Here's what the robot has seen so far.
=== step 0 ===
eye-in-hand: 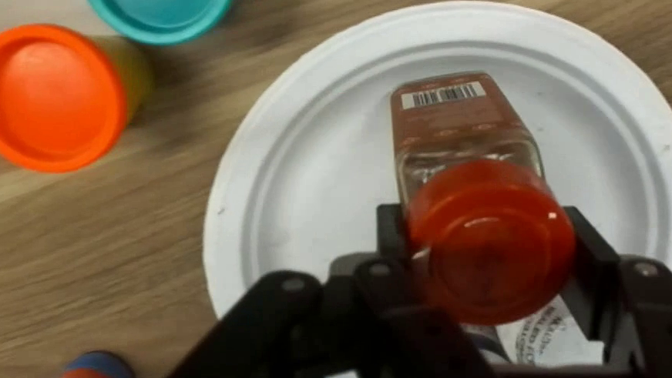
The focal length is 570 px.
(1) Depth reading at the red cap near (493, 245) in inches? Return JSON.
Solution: {"answer_in": 5.5}
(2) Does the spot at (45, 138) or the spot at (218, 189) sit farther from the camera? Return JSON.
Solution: {"answer": "spot at (218, 189)"}
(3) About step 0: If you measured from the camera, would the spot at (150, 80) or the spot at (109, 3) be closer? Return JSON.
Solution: {"answer": "spot at (109, 3)"}
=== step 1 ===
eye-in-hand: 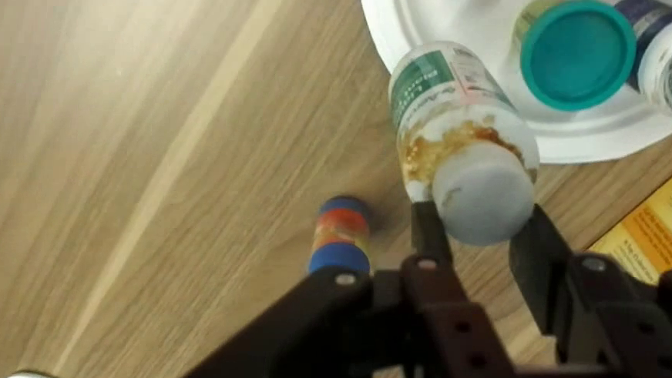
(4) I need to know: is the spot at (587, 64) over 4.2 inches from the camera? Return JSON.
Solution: {"answer": true}
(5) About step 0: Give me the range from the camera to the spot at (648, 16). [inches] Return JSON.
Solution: {"answer_in": 9.1}
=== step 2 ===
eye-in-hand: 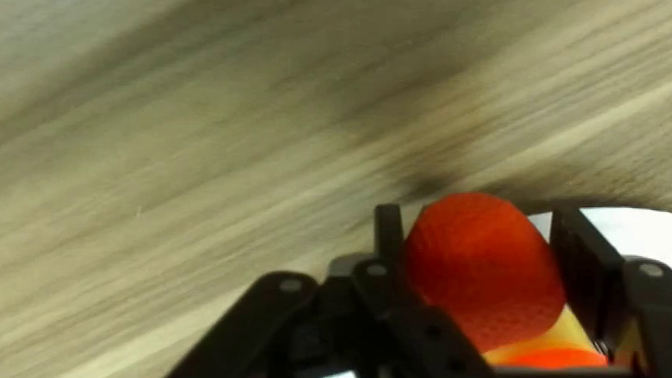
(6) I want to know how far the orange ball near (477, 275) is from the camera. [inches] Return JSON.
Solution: {"answer_in": 5.8}
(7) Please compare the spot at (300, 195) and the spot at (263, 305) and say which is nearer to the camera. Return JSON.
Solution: {"answer": "spot at (263, 305)"}
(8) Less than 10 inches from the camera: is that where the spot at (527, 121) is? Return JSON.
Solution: {"answer": true}
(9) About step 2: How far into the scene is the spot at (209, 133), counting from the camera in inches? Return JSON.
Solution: {"answer_in": 7.1}
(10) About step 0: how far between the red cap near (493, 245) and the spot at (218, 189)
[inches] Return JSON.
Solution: {"answer_in": 5.3}
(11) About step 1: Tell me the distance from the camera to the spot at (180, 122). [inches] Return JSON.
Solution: {"answer_in": 13.3}
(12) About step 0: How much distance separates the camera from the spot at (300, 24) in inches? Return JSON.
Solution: {"answer_in": 9.5}
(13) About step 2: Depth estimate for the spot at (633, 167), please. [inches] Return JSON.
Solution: {"answer_in": 8.0}
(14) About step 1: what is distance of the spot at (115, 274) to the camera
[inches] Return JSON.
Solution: {"answer_in": 15.6}
